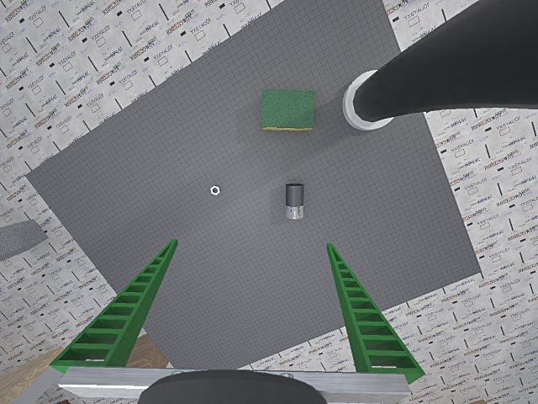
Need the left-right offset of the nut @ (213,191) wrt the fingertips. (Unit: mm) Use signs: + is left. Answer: +99
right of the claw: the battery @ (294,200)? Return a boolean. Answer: True
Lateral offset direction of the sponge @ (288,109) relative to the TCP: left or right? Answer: right
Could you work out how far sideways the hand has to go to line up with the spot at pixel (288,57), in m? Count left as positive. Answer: -0.040
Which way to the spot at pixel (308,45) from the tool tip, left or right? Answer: right
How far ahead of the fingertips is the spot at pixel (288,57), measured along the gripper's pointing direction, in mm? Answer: 329
